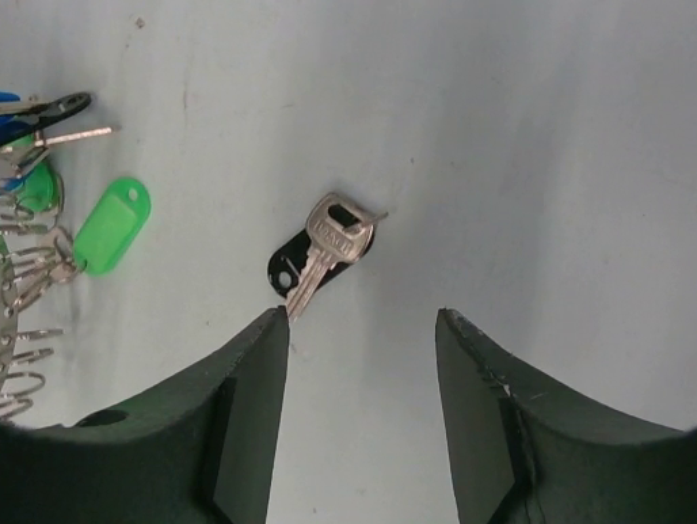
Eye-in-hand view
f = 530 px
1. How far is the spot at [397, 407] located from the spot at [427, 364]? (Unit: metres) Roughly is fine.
Best guess: 0.02 metres.
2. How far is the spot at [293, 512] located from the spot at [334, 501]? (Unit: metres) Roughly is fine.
Best guess: 0.02 metres.
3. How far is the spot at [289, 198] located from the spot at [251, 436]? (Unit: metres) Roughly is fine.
Best guess: 0.12 metres.
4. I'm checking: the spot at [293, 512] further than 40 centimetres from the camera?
No
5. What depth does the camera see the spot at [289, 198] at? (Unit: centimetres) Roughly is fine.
The spot at [289, 198] sits about 21 centimetres away.
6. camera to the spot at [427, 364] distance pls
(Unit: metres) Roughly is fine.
Roughly 0.20 metres from the viewpoint.
